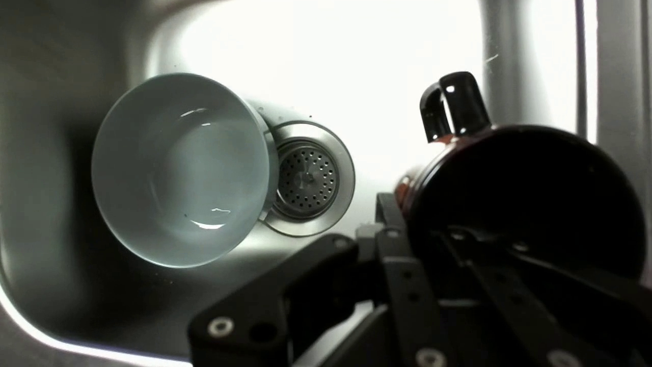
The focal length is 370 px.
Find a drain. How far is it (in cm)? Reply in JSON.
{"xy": [308, 177], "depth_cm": 38.8}
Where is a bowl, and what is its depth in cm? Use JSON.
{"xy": [184, 169], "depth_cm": 41.3}
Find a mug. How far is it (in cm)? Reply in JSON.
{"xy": [558, 187], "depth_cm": 15.7}
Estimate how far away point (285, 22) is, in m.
0.379
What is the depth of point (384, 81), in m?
0.360
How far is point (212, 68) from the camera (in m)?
0.404
